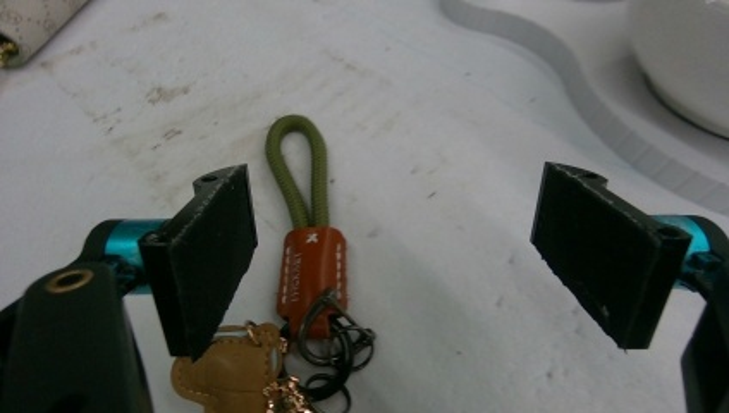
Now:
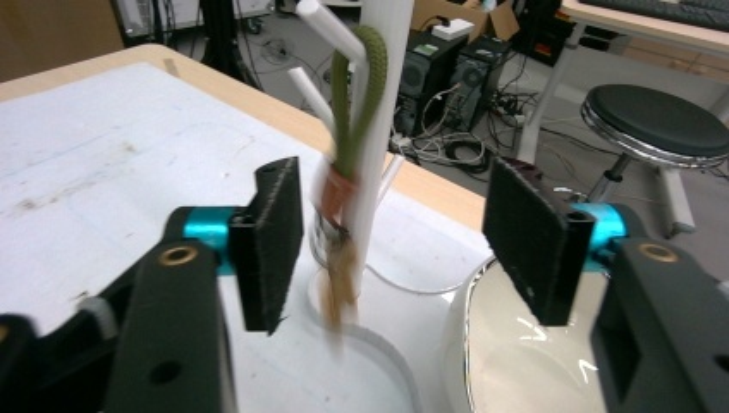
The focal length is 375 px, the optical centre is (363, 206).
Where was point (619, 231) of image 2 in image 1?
on the gripper
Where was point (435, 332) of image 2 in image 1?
[600, 25]
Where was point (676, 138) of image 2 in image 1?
out of view
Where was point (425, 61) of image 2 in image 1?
out of view
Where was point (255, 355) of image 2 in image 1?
[389, 34]
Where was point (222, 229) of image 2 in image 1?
on the gripper
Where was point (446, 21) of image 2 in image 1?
out of view
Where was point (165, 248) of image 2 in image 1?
on the gripper
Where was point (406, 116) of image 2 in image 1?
out of view
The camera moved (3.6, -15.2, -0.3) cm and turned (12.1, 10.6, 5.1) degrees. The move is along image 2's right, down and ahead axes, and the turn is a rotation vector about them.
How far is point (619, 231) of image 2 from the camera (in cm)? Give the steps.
Match in image 1: it moves with the camera, so can't triangulate
Estimated depth ≈ 8.2 cm
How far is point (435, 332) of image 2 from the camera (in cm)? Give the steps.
Match in image 1: (600, 25)
Lens distortion: small
With the camera's turn undone = (600, 25) rotated by (-12.1, -10.6, -5.1) degrees = (488, 112)
Parallax in y = 112 - 332 = -220 px
Pixels from centre = 112 - 206 = -94 px
Depth = (focal length * move down - pixels from centre * move ahead) / parallax = (375 * (-15.2) - (-94) * (-0.3)) / (-220) = (-5700 - 28.2) / (-220) = -5728.2 / (-220) = 26.0 cm
